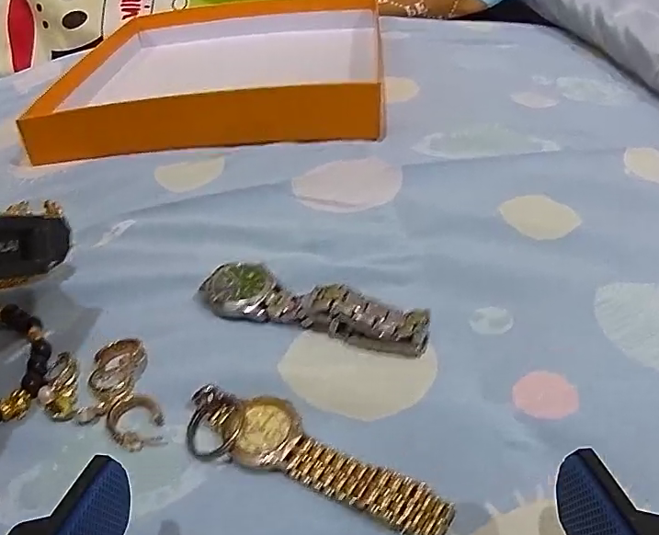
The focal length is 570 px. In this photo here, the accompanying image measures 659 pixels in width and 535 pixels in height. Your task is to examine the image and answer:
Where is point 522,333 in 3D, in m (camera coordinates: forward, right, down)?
(0.176, 0.062, 0.021)

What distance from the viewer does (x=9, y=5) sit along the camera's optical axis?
1.608 feet

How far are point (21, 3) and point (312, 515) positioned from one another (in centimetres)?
58.8

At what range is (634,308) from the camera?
0.18m

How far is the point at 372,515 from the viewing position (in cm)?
13.4

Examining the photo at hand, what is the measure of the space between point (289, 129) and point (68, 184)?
0.12 meters

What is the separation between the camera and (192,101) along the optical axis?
0.921ft

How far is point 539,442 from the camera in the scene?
5.70 inches

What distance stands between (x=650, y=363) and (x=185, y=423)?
5.79 inches

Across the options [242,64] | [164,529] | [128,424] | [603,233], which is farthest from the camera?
[242,64]

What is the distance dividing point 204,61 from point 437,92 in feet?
0.61

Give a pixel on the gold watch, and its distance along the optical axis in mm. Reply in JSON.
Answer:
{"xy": [324, 454], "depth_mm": 146}

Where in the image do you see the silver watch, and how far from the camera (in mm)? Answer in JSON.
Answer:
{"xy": [315, 307], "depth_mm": 183}

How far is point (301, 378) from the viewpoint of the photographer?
17.1 centimetres

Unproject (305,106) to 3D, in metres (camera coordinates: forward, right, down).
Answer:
(0.280, -0.012, -0.081)

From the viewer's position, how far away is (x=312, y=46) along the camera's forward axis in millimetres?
414

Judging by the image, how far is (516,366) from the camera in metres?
0.17

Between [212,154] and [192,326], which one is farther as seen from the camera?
[212,154]

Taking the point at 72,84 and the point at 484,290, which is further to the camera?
the point at 72,84
